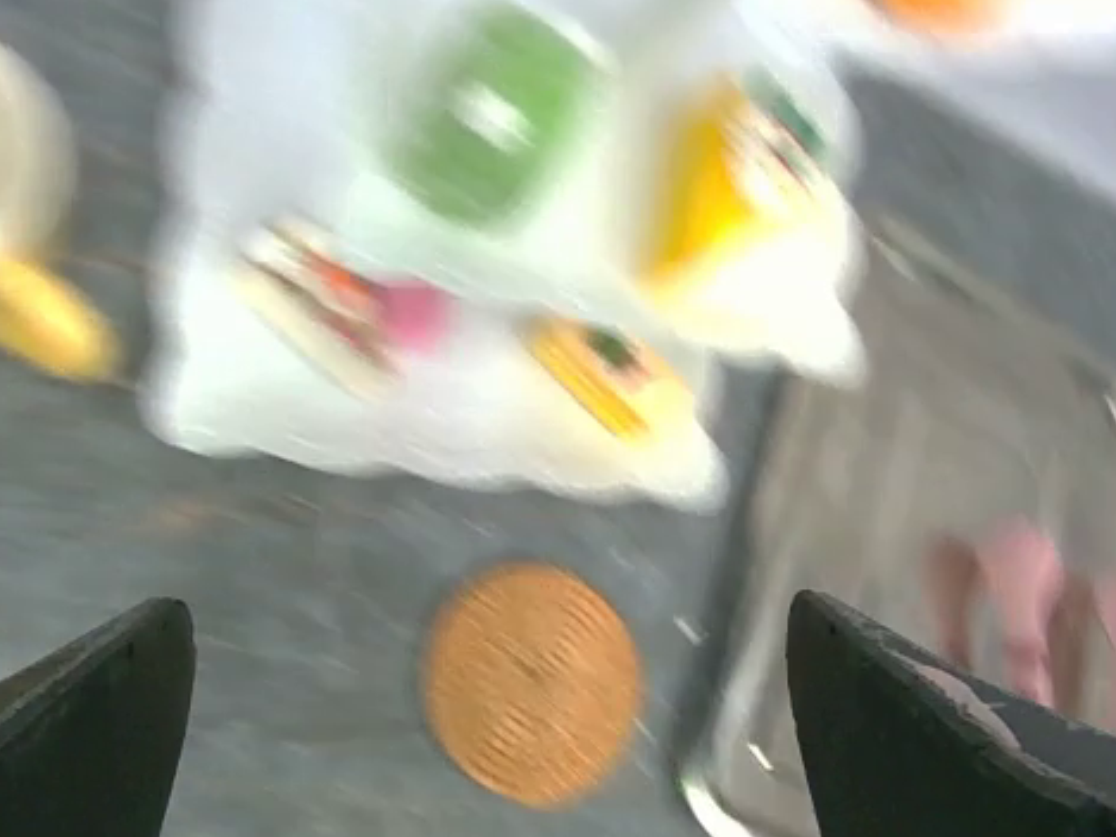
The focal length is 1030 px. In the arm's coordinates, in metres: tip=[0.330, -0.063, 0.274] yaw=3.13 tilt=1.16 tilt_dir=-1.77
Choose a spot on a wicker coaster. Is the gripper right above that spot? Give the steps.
Wicker coaster: at (529, 666)
Spot straight below the gripper: (218, 696)
Offset right in the image ≈ 0.128 m
Offset up in the image ≈ 0.013 m
Image right, in the arm's axes = (cos(yaw), sin(yaw)) = (cos(3.13), sin(3.13)) = (-1.000, 0.012)
Image up, in the arm's axes = (-sin(yaw), cos(yaw)) = (-0.012, -1.000)
Move = offset right * image right + offset up * image up = 0.128 * (-1.000, 0.012) + 0.013 * (-0.012, -1.000) = (-0.128, -0.011) m
Target = tip + move = (0.330, -0.063) + (-0.128, -0.011) = (0.202, -0.074) m
Distance to move = sqrt((-0.128)^2 + (-0.011)^2) = 0.128 m
Lined up (within 0.02 m)? 0.128 >= 0.02, so no
